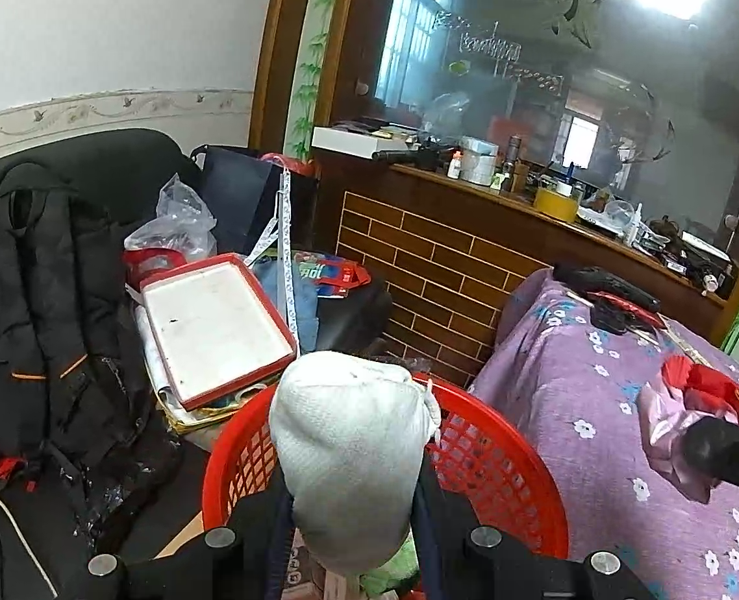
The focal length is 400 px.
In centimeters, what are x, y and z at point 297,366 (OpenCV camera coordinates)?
(-1.8, 1.6, 9.5)

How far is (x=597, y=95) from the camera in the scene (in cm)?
84.2

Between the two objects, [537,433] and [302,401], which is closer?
[302,401]

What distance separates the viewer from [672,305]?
76.6 cm

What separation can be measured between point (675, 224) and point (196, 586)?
3.789ft

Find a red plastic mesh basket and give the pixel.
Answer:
(495, 465)

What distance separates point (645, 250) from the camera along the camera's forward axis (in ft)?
2.672

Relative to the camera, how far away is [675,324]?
665mm

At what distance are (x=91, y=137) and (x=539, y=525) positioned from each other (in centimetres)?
118.3

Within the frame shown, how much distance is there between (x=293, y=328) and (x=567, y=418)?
0.570 metres

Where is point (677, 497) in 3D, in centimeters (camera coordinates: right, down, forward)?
(29.3, 16.8, 25.5)

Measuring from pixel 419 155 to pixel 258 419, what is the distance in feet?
3.007

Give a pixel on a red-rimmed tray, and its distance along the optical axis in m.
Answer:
(222, 329), 0.668 m

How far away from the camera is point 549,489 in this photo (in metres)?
0.211

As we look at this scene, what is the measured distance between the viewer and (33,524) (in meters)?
0.368

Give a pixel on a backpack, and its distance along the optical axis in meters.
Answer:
[40,329], 0.455 meters

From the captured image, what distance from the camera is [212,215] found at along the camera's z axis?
0.870m

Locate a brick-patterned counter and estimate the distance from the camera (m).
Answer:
(436,264), 1.027 m

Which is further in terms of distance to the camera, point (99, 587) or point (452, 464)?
point (452, 464)

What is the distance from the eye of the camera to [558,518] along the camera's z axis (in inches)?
7.54
